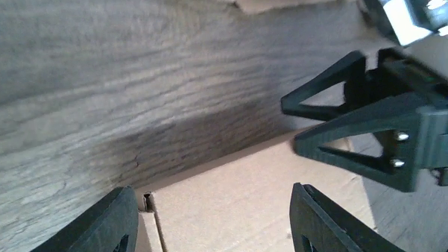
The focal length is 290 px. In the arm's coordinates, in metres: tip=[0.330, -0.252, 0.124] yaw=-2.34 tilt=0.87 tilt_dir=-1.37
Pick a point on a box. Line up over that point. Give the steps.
Box: pixel (215, 217)
Spot straight below the gripper: (146, 192)
Offset right in the image ≈ 0.040 m
Offset up in the image ≈ -0.014 m
Image right, in the arm's axes = (cos(yaw), sin(yaw)) = (cos(-2.34), sin(-2.34)) = (-0.696, -0.718)
Image up, in the arm's axes = (-sin(yaw), cos(yaw)) = (0.718, -0.696)
Move = offset right × image right + offset up × image up = 0.040 × (-0.696, -0.718) + (-0.014) × (0.718, -0.696) = (-0.038, -0.019) m
Goal = tip + move = (0.330, -0.252) + (-0.038, -0.019) = (0.292, -0.271) m
Length of the move = √((-0.038)² + (-0.019)²) = 0.042 m
Already lined up (within 0.02 m)? 0.042 ≥ 0.02, so no
